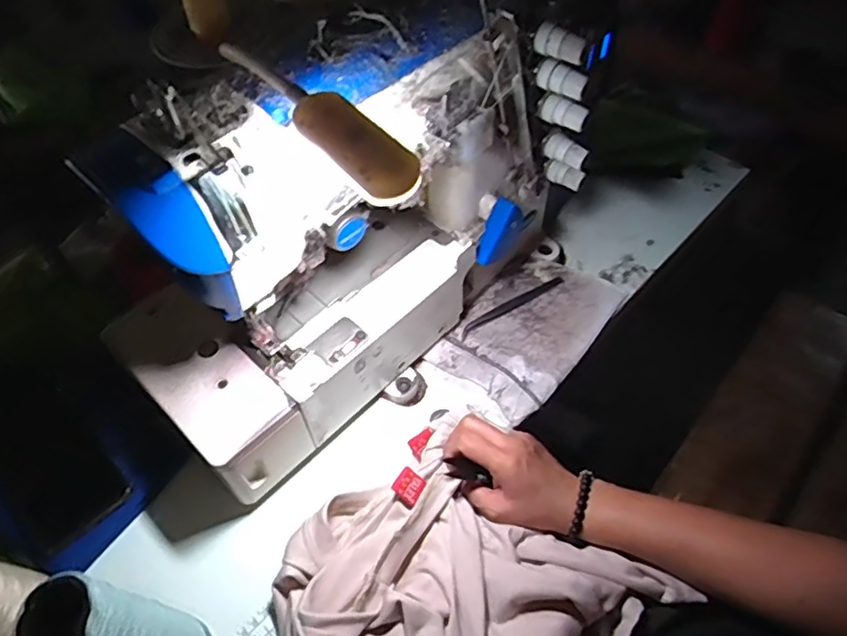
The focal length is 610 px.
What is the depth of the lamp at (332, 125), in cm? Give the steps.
Edge pixels: (226, 42), (390, 207)
Actual span across the view ≈ 12.8 cm
Span in pixels = √((390 − 226)² + (207 − 42)²) = 233 px
Distance = focal length × actual span ÷ span in pixels = 610 × 12.8 ÷ 233 = 33.5 cm
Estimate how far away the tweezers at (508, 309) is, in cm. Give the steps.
Edge pixels: (460, 335), (561, 277)
Actual span across the view ≈ 12.6 cm
Span in pixels = √((561 − 460)² + (335 − 277)²) = 116 px
Distance = focal length × actual span ÷ span in pixels = 610 × 12.6 ÷ 116 = 66.3 cm
